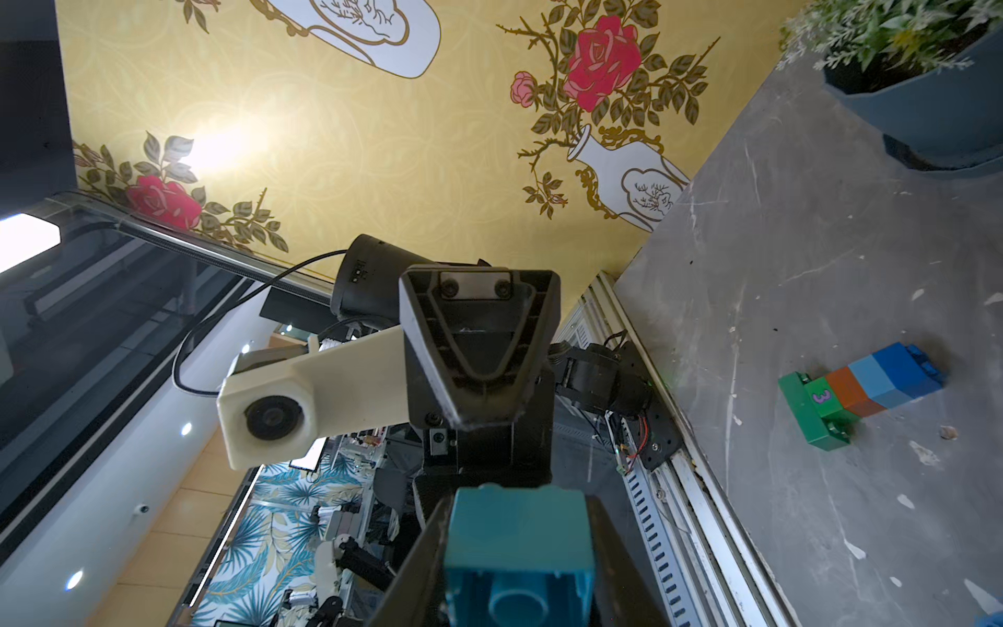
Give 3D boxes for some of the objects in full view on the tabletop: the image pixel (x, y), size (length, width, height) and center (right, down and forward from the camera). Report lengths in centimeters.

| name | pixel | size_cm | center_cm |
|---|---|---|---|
| green toy block | [825, 435] | [6.2, 2.4, 3.2] | [29.7, 8.7, 32.5] |
| green toy block | [824, 399] | [3.2, 1.8, 3.3] | [30.4, 7.8, 31.5] |

